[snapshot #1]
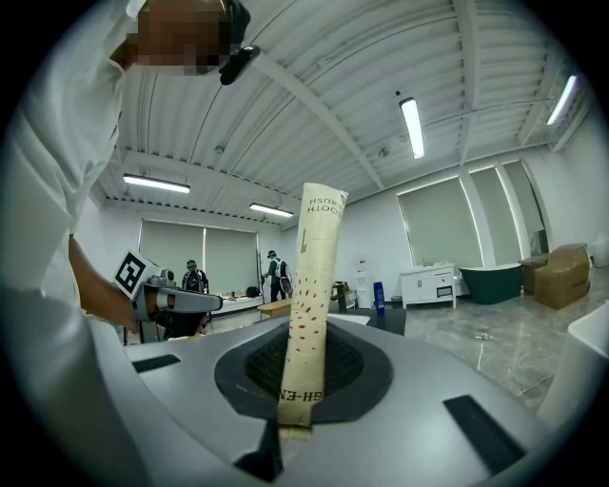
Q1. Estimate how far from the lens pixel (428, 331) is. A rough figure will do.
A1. Roughly 1.4 meters.

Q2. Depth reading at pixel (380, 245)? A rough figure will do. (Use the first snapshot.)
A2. About 3.3 meters.

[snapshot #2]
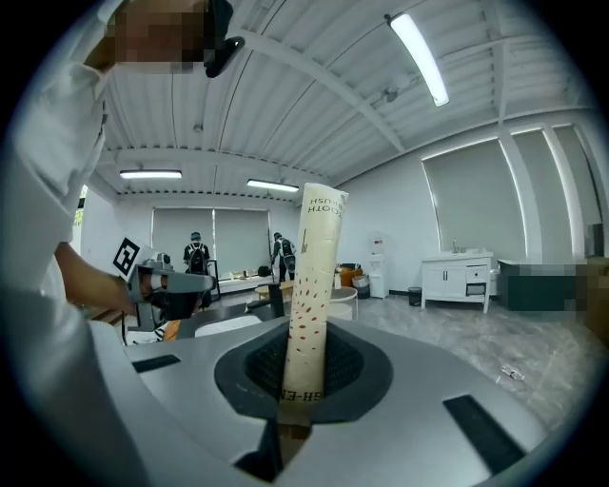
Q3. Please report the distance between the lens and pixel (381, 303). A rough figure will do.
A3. Pixel (381, 303) sits about 2.3 meters away.

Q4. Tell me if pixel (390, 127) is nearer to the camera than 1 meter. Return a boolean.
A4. false

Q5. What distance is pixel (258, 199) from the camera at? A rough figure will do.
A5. Roughly 4.5 meters from the viewpoint.

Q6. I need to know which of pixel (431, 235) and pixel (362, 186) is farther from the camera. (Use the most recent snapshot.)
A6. Pixel (362, 186) sits farther back.

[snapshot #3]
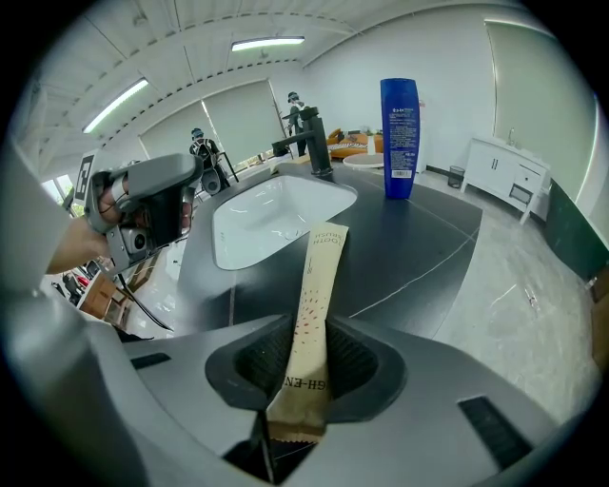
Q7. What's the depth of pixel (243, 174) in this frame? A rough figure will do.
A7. It's roughly 3.4 meters from the lens.

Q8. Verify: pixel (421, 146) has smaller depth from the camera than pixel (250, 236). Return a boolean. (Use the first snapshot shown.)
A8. true

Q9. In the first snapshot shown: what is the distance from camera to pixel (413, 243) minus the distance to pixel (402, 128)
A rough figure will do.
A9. 1.2 meters farther.

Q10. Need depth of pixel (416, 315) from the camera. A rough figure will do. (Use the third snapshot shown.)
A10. Depth: 0.1 meters.

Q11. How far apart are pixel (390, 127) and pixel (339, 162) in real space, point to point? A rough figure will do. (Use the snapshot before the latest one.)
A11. Roughly 1.3 meters.

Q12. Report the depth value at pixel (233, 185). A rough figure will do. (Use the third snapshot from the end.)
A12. The camera is 2.4 meters from pixel (233, 185).

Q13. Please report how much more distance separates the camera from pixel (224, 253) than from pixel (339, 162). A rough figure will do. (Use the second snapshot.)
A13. 1.1 meters farther.

